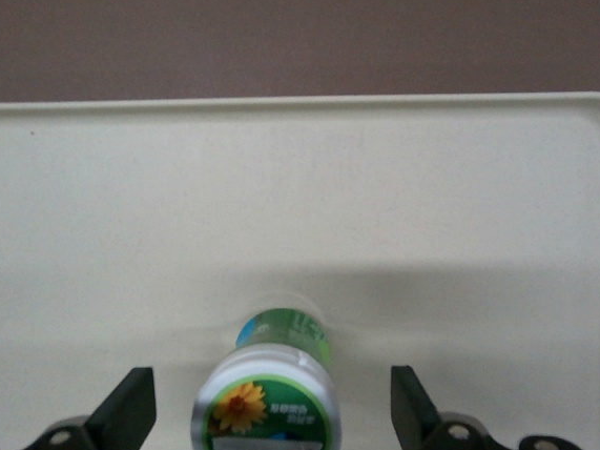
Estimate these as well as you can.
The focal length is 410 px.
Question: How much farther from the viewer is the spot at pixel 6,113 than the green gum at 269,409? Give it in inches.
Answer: approximately 3.3 inches

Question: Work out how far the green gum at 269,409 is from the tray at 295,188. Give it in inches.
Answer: approximately 4.6 inches

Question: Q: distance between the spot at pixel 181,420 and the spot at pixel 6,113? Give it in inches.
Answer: approximately 7.8 inches

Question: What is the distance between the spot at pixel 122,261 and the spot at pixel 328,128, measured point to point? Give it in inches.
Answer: approximately 5.3 inches

